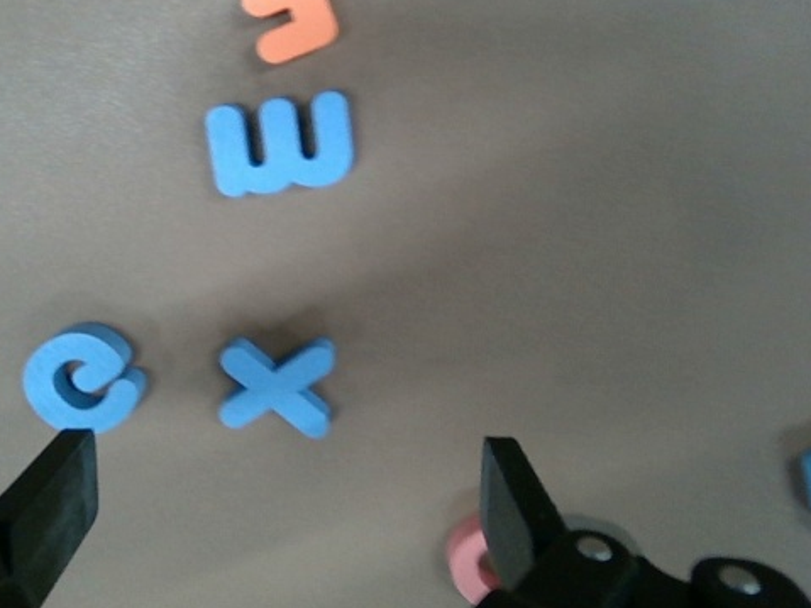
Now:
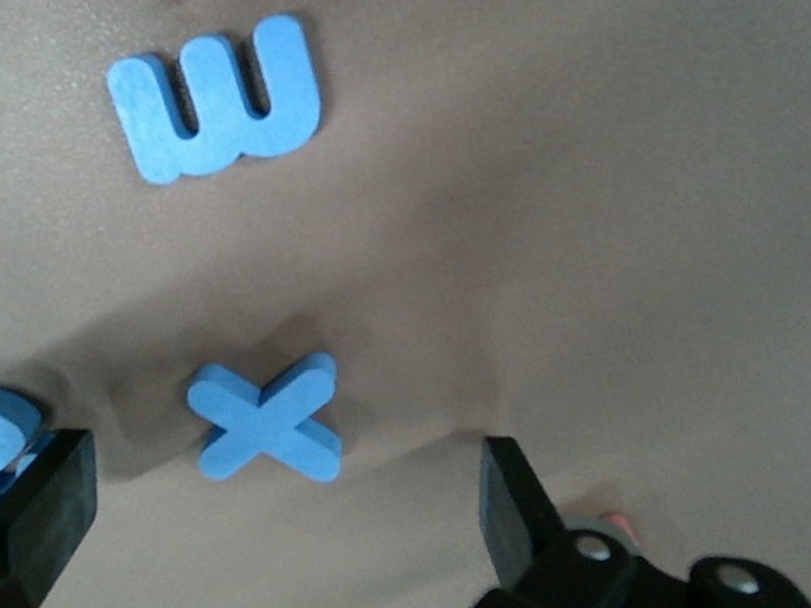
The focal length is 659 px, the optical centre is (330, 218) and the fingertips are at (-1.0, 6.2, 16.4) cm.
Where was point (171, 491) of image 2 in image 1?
[197, 433]
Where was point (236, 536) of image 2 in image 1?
[238, 477]
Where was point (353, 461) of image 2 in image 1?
[338, 423]
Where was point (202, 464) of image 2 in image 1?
[223, 414]
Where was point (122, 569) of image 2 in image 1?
[147, 495]
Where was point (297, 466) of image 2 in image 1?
[294, 423]
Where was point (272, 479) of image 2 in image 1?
[274, 431]
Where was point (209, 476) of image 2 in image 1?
[226, 424]
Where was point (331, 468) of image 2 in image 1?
[320, 427]
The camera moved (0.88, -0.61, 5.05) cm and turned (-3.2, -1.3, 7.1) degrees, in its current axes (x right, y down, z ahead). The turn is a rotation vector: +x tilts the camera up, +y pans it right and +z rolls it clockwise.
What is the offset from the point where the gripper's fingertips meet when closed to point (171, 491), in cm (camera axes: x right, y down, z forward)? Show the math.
In image 1: (197, 433)
Lens distortion: small
With the camera's turn undone = (197, 433) rotated by (3.2, 1.3, -7.1) degrees = (239, 406)
Shift in y = 406 - 491 = -85 px
Pixels from centre = 406 - 218 = 188 px
Depth = (focal length × move down - pixels from centre × move ahead) / shift = (659 × (-0.61) - 188 × 5.05) / (-85) = (-401.99 - 949.4) / (-85) = -1351.39 / (-85) = 15.9 cm
Right of the camera = (x - centre x) × depth / focal length = (171 - 330) × 15.9 / 659 = -3.8 cm
Down from the camera = (y - centre y) × depth / focal length = (491 - 218) × 15.9 / 659 = 6.6 cm
From the fingertips = (right, down, depth) - fingertips = (-3.8, 6.6, 15.9) - (-1.0, 6.2, 16.4) = (-2.8, 0.4, -0.5) cm
Between the fingers? maybe
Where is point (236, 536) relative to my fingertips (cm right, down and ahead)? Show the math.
In image 1: (238, 477)
Lens distortion: small
With the camera's turn undone = (238, 477) rotated by (3.2, 1.3, -7.1) degrees = (285, 443)
Shift in y = 443 - 536 = -93 px
Pixels from centre = 443 - 218 = 225 px
Depth = (focal length × move down - pixels from centre × move ahead) / shift = (659 × (-0.61) - 225 × 5.05) / (-93) = (-401.99 - 1136.25) / (-93) = -1538.24 / (-93) = 16.5 cm
Right of the camera = (x - centre x) × depth / focal length = (236 - 330) × 16.5 / 659 = -2.4 cm
Down from the camera = (y - centre y) × depth / focal length = (536 - 218) × 16.5 / 659 = 8.0 cm
From the fingertips = (right, down, depth) - fingertips = (-2.4, 8.0, 16.5) - (-1.0, 6.2, 16.4) = (-1.4, 1.8, 0.1) cm
Between the fingers? no
